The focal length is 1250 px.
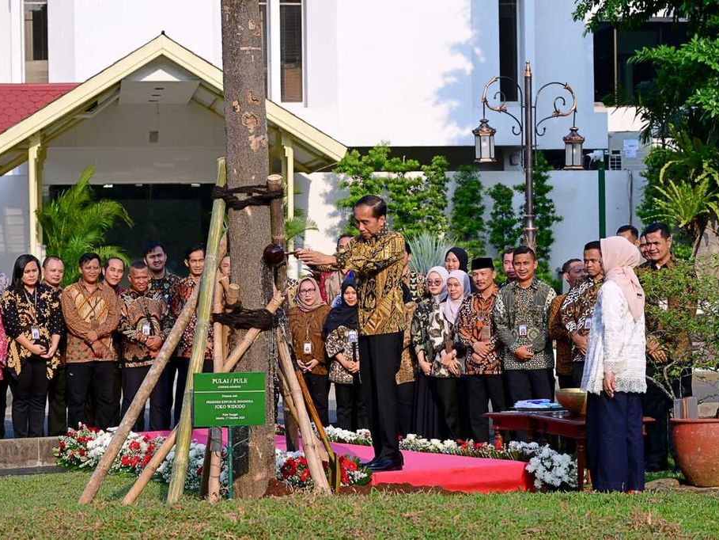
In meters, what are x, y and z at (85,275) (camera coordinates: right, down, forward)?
(-3.06, 0.07, 13.88)

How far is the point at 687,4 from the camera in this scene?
2131cm

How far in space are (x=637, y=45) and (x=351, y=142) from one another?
13728 mm

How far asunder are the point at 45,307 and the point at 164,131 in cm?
1166

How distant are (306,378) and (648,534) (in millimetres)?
7636

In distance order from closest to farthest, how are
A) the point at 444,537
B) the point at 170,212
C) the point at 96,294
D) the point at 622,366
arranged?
the point at 444,537
the point at 622,366
the point at 96,294
the point at 170,212

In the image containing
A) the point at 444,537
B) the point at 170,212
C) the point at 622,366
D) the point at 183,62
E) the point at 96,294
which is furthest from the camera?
the point at 170,212

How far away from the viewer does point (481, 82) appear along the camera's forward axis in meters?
28.4

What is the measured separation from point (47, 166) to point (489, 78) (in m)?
10.2

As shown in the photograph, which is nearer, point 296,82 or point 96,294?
point 96,294

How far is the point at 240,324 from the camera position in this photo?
27.7 ft

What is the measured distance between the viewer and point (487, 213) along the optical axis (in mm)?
26819

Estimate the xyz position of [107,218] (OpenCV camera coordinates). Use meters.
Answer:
(-4.66, -0.96, 23.10)

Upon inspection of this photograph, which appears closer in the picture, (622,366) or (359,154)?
(622,366)

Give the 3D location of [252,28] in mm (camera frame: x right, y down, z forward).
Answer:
(-727, -1639, 8495)

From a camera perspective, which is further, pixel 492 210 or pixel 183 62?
pixel 492 210

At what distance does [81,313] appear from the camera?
45.1ft

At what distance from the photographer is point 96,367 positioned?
544 inches

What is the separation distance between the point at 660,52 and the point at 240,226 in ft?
46.7

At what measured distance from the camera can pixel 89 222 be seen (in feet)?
73.4

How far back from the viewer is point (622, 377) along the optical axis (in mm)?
9015

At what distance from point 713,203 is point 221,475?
15.5 m

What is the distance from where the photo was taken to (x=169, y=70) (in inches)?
858
